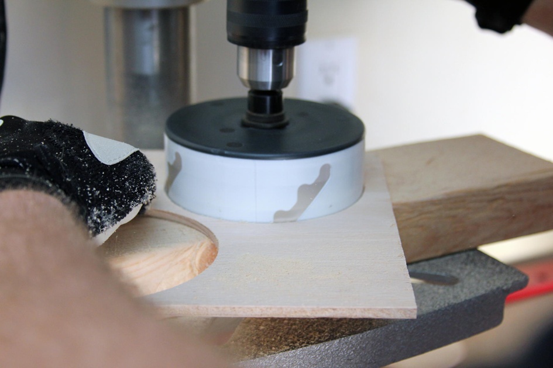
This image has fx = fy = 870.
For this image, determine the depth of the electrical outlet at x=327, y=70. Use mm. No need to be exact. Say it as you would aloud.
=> one thousand seventy-six millimetres
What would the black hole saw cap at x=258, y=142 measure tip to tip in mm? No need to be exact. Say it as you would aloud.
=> one hundred forty-three millimetres
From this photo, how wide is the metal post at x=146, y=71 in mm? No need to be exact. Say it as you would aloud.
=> seventy-seven millimetres
